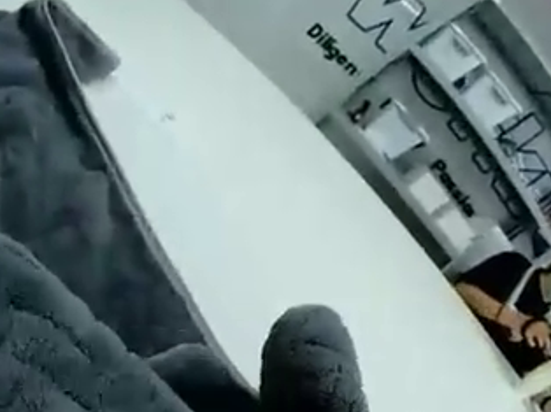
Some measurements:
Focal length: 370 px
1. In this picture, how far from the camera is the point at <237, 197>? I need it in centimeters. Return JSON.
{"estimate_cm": 37.7}
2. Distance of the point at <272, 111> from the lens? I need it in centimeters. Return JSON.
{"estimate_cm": 72.8}
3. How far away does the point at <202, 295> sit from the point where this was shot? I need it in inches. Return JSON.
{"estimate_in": 9.6}
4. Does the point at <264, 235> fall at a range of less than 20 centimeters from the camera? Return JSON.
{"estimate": false}
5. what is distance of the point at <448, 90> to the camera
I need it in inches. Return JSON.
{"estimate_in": 68.1}
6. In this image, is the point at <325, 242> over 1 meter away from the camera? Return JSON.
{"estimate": false}
